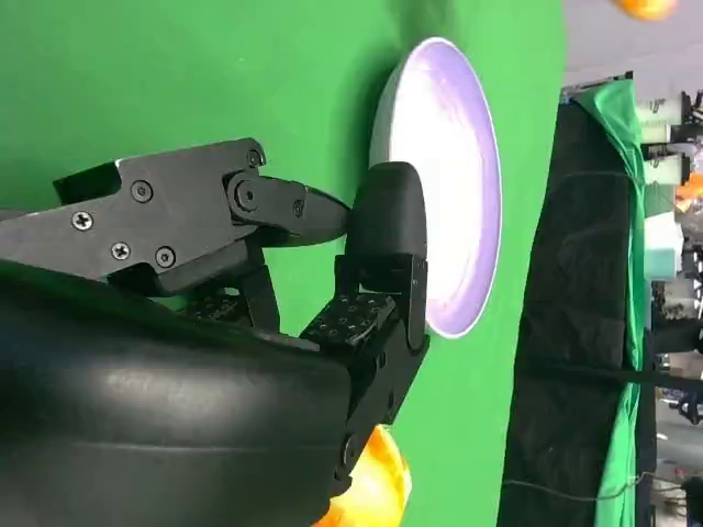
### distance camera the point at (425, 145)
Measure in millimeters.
Roughly 308mm.

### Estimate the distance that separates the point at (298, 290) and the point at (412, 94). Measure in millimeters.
It comes to 161mm.

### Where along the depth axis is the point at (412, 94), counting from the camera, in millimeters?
Approximately 289mm.

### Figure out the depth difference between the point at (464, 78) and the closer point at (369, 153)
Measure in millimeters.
I'd say 62mm.

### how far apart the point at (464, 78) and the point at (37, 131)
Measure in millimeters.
I'd say 277mm.

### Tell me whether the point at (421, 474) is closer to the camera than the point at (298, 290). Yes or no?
no

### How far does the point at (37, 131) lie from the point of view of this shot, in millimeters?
The point at (37, 131) sits about 121mm away.

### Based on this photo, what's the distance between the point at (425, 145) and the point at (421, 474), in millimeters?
About 257mm apart.

